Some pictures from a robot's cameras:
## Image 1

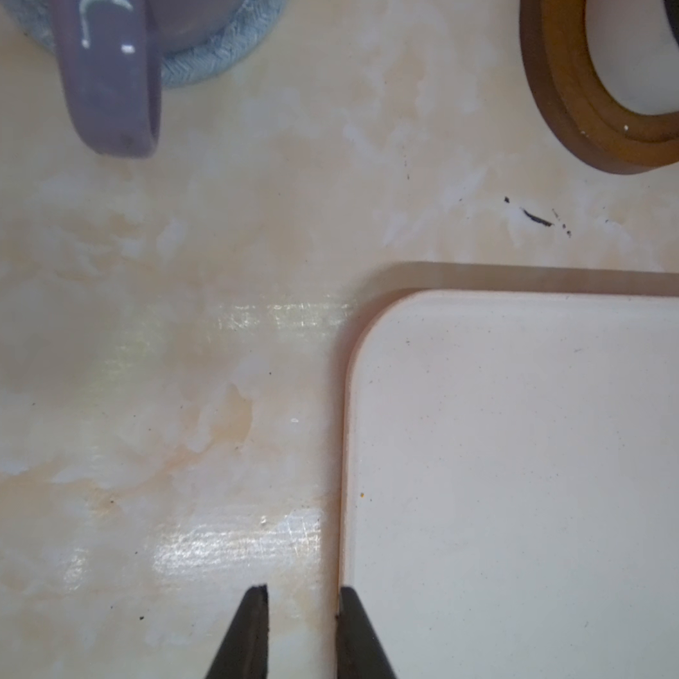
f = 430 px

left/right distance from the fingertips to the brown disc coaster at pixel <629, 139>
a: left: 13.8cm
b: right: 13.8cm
b
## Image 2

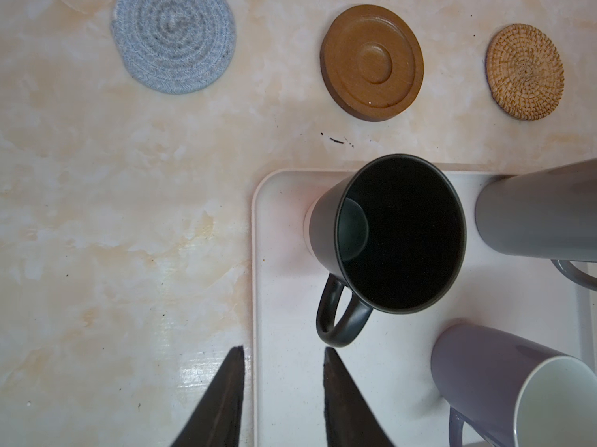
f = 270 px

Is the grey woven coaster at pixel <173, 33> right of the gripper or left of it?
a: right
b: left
b
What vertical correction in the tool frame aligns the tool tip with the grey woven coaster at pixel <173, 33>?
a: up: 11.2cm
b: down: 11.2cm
a
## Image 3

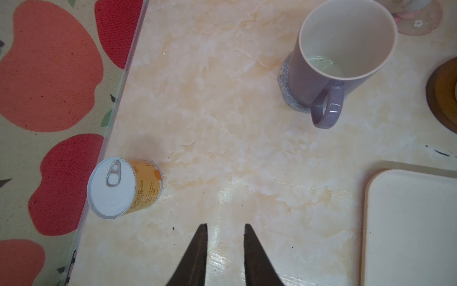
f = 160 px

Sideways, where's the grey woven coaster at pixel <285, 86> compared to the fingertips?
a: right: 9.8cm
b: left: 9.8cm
a
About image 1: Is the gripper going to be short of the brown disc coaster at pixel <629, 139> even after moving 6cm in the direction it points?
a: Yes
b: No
a
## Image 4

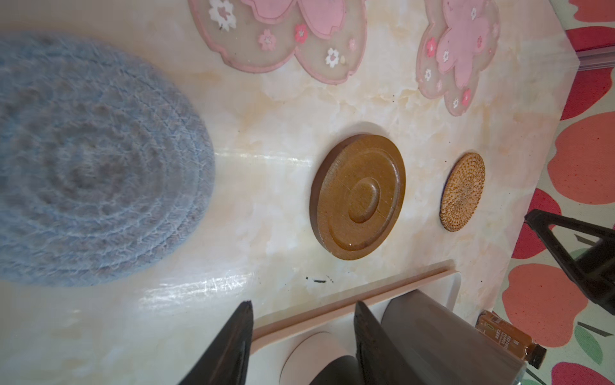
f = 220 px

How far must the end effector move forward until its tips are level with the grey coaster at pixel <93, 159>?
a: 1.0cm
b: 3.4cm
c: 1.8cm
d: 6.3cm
b
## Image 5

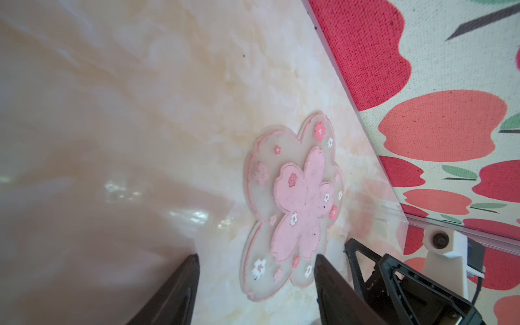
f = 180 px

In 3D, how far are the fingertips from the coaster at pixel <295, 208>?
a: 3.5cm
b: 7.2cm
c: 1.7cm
b
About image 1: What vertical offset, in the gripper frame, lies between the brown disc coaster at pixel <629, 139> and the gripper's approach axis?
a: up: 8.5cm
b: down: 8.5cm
a
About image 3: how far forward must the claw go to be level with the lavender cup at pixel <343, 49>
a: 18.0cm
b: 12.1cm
a
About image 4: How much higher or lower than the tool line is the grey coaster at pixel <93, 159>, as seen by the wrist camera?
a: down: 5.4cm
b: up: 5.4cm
b
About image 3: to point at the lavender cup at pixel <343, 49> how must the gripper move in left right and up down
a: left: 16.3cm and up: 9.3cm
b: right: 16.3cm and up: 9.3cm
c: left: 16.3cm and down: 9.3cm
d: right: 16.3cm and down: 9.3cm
b
